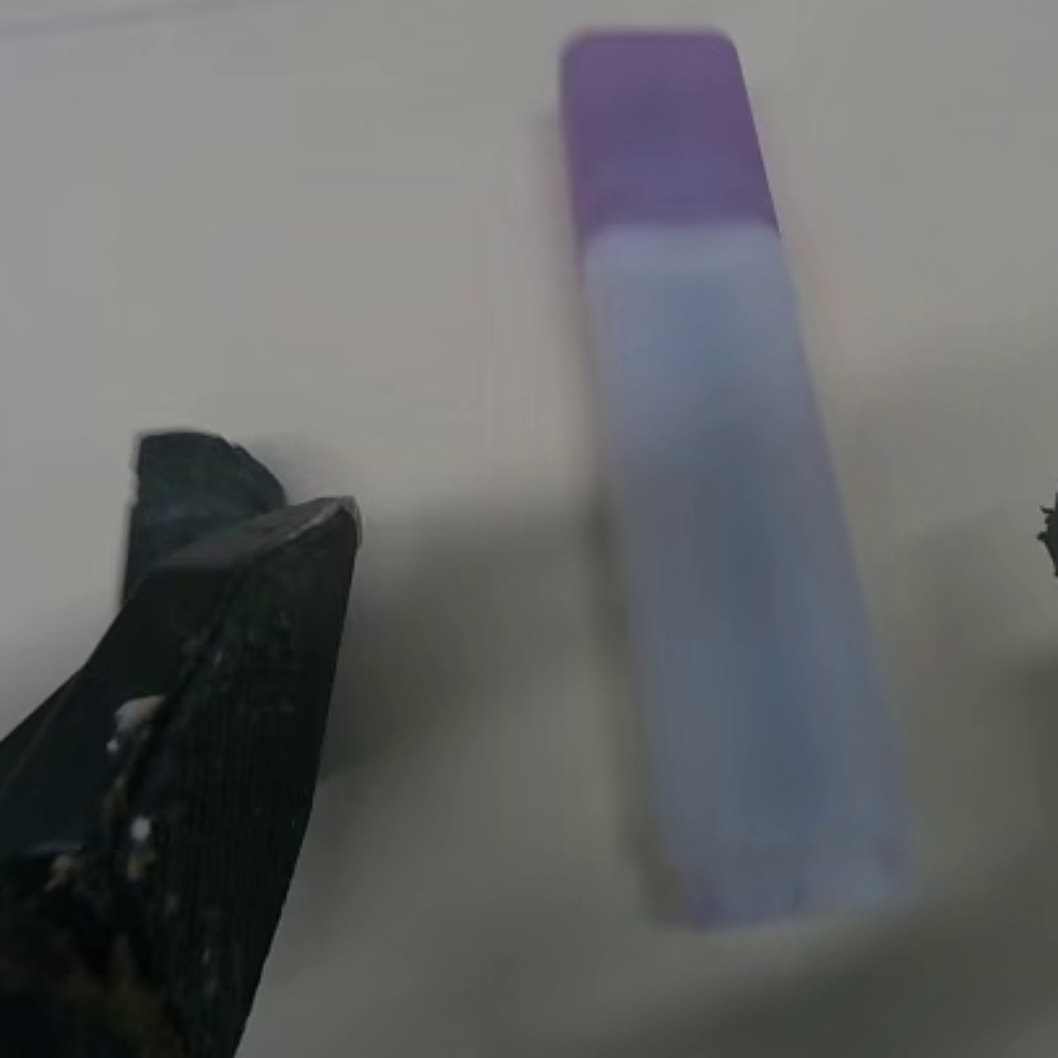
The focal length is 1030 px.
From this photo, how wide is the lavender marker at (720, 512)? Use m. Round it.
0.03
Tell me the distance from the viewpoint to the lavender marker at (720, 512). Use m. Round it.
0.12
